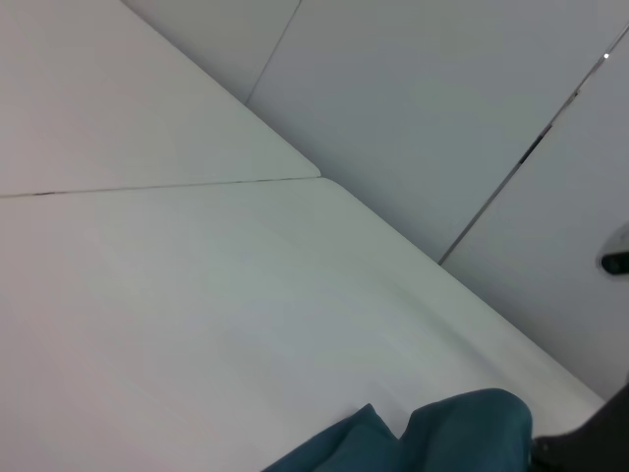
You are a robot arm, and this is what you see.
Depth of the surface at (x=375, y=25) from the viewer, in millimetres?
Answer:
819 millimetres
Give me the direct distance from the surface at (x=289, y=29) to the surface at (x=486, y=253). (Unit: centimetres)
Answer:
43.1 centimetres
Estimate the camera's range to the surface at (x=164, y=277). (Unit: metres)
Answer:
0.441 metres
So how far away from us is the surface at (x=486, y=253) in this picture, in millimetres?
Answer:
794 millimetres
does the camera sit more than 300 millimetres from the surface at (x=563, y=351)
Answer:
yes
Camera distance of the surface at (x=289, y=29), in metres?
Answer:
0.887 metres
